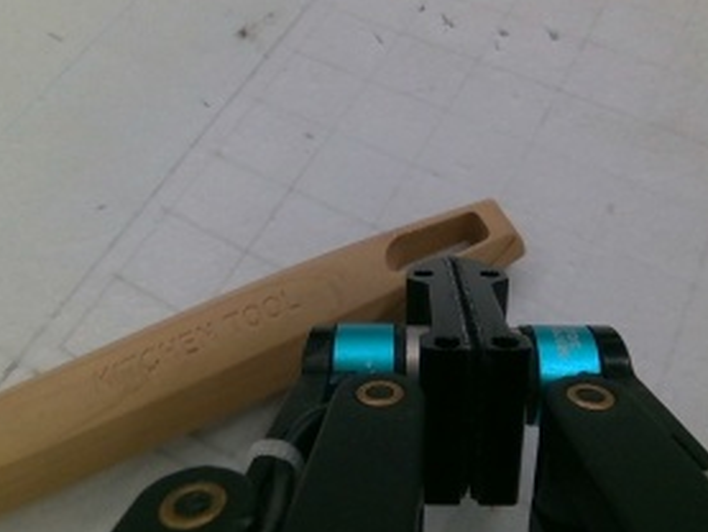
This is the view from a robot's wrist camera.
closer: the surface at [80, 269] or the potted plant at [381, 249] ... No potted plant in view.
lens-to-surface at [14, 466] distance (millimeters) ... 99
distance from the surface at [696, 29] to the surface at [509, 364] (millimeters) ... 136
